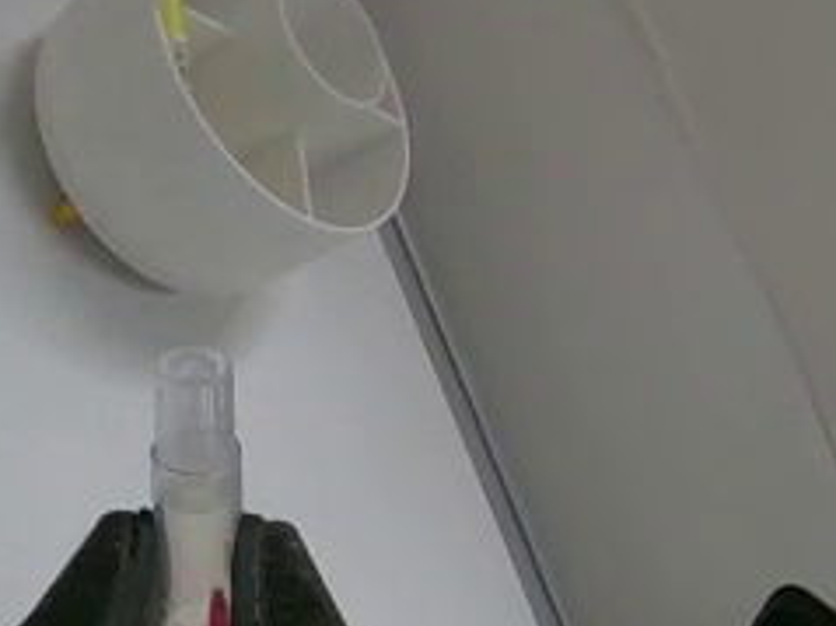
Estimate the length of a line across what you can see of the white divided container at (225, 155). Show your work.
Physical span ≈ 14.4 cm
Edges: (84, 220), (360, 5)
Span in pixels = √((360 - 84)² + (220 - 5)²) = 350 px
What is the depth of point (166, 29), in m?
0.504
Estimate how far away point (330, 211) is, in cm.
57.4
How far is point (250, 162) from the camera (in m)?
0.556
